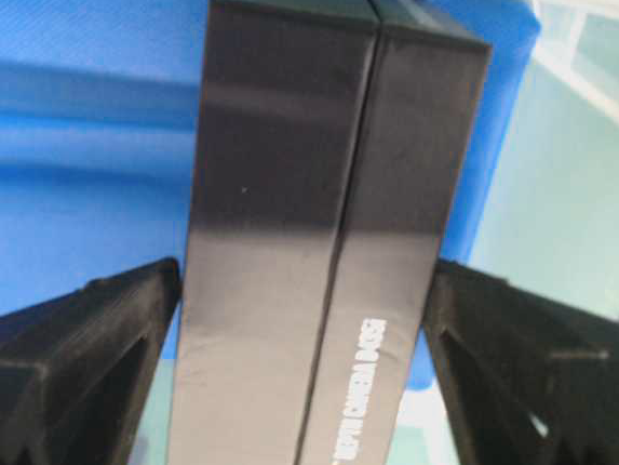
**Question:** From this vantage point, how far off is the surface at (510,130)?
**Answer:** 21.8 cm.

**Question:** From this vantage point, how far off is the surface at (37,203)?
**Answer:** 24.1 cm.

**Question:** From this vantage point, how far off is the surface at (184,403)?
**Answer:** 16.3 cm.

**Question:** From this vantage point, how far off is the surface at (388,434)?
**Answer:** 16.4 cm.

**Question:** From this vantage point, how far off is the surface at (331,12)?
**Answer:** 12.9 cm.

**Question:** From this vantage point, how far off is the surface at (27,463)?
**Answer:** 9.3 cm.

